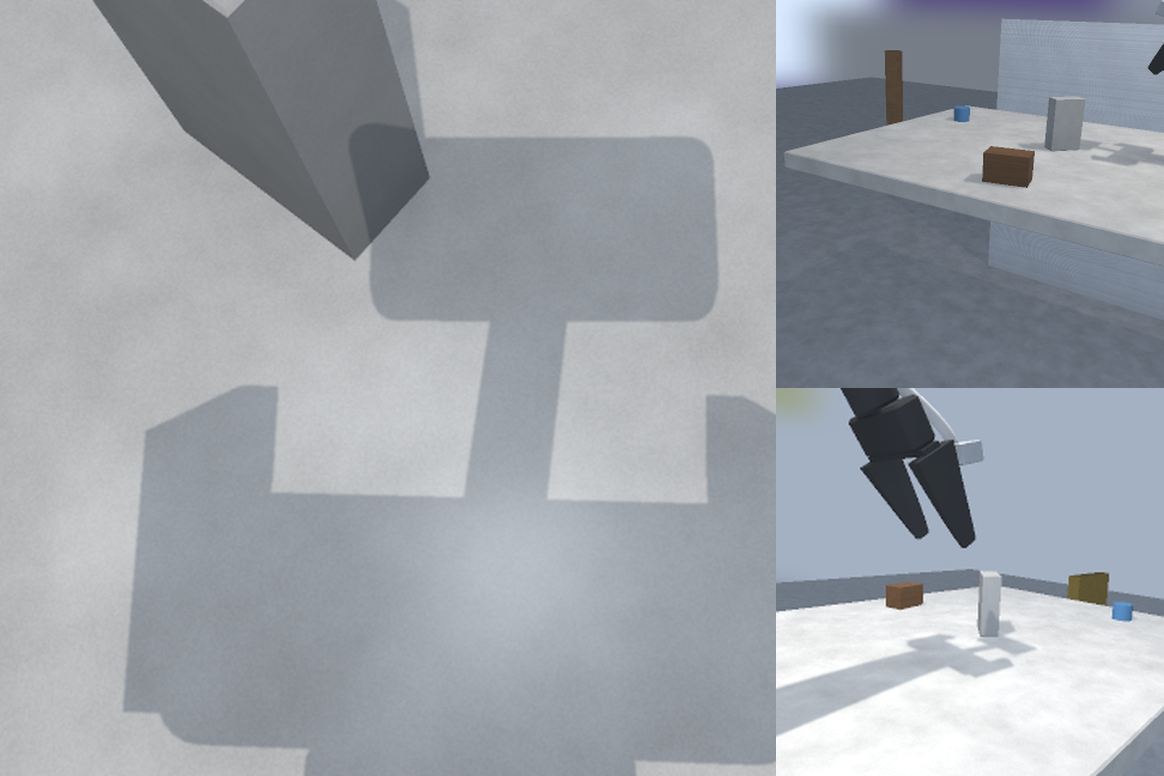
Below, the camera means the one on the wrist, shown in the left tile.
Prompt: Along the approach direction, how far must the gripper still advance to reach the box @ [277, 80], in mm?
Response: Looks like 131 mm.

Prompt: By how much, and which way, is the box @ [277, 80] off to the side of the gripper, in mm?
Response: Around 38 mm left.

Prompt: Hand frame: the box @ [277, 80]'s up/down offset from the tool axis, in mm?
Response: The box @ [277, 80] is 46 mm up.

